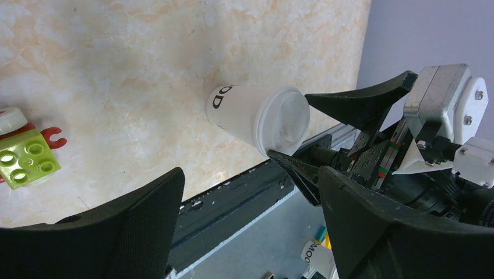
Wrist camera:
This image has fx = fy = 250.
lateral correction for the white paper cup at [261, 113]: right 11 millimetres
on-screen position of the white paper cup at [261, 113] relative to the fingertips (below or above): above
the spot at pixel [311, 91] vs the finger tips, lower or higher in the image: higher
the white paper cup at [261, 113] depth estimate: 272 millimetres
